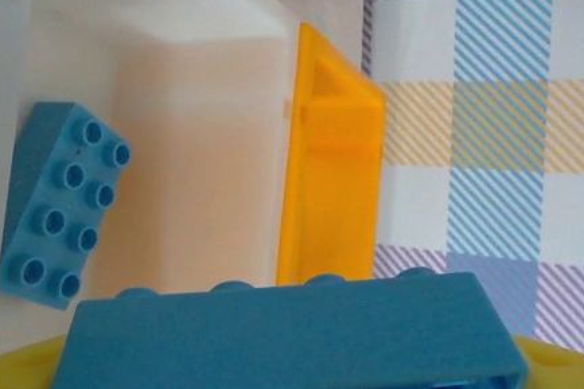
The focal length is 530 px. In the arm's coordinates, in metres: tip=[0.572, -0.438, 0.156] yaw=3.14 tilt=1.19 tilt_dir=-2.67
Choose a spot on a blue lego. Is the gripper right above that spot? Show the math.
Blue lego: at (287, 360)
Spot straight below the gripper: (288, 360)
Gap right in the image ~ -0.020 m
Gap up in the image ~ 0.008 m
Image right, in the arm's axes = (cos(yaw), sin(yaw)) = (cos(3.14), sin(3.14)) = (-1.000, 0.002)
Image up, in the arm's axes = (-sin(yaw), cos(yaw)) = (-0.002, -1.000)
Move = gap right * image right + gap up * image up = -0.020 * (-1.000, 0.002) + 0.008 * (-0.002, -1.000) = (0.020, -0.008) m
Target = tip + move = (0.572, -0.438) + (0.020, -0.008) = (0.592, -0.446) m
Length of the move = sqrt(0.020**2 + (-0.008)**2) = 0.022 m
Lined up (within 0.02 m)? 0.022 >= 0.02, so no
